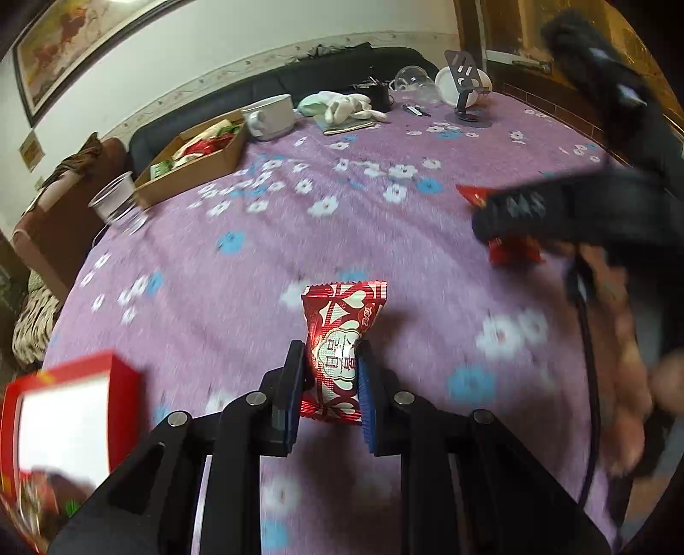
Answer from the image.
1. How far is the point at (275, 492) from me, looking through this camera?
91 mm
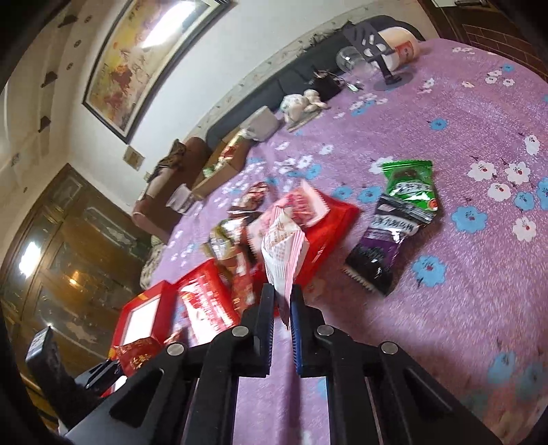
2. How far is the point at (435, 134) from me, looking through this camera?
146 mm
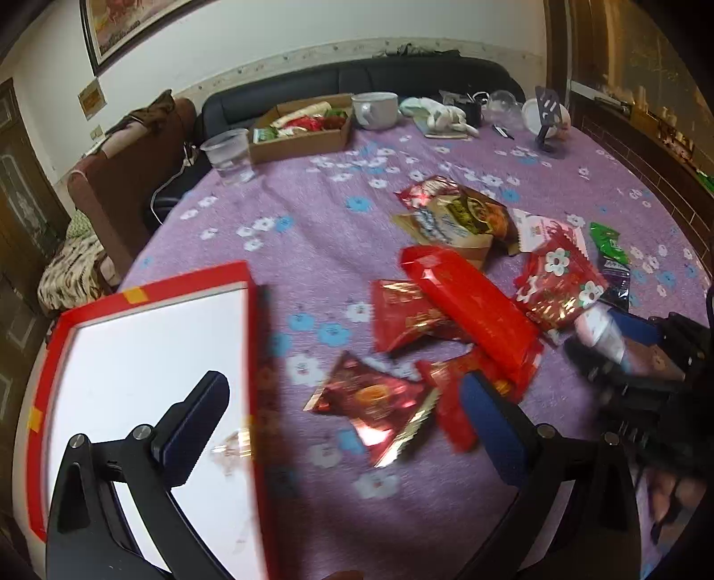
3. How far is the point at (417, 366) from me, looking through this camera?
136 mm
